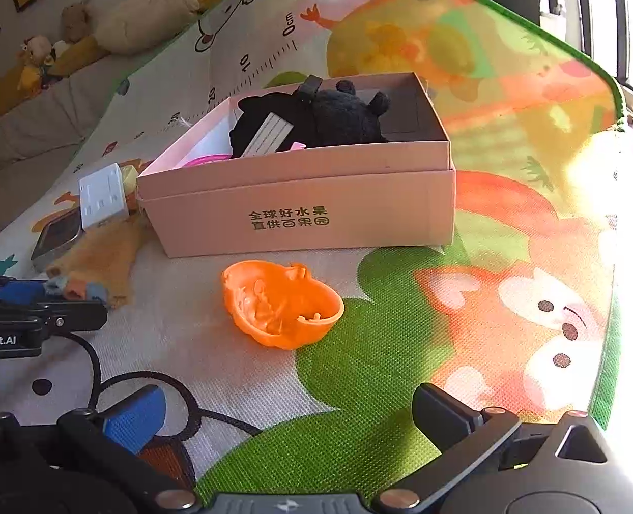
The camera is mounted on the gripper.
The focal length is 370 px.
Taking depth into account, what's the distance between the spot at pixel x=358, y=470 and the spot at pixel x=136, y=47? About 134.9 cm.
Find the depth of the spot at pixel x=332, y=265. About 23.3 cm.
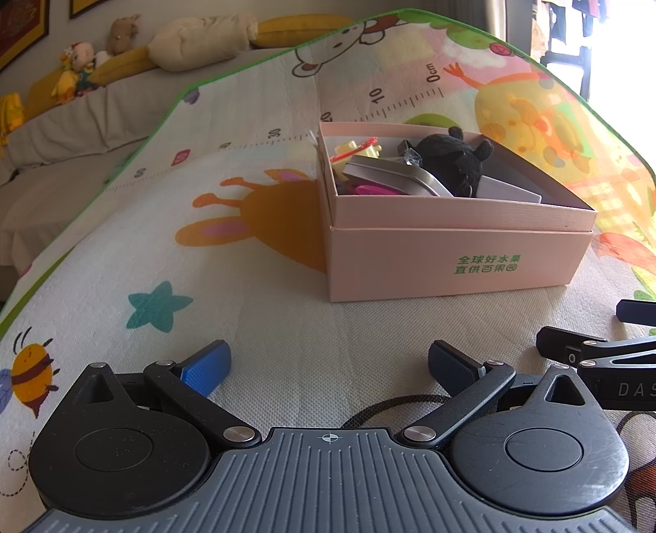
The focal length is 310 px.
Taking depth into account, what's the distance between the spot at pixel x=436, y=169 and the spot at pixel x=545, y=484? About 26.0 cm.
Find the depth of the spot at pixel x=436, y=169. About 25.4 cm.
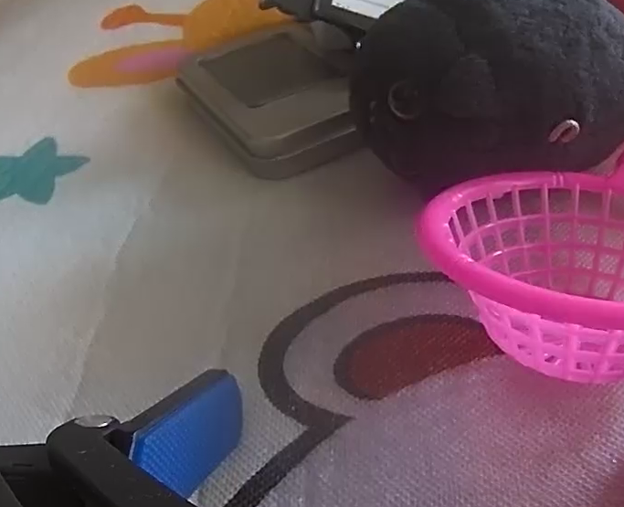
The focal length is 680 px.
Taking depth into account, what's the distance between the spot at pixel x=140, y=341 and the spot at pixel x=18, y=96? About 17.9 cm.
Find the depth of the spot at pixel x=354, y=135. About 23.5 cm.
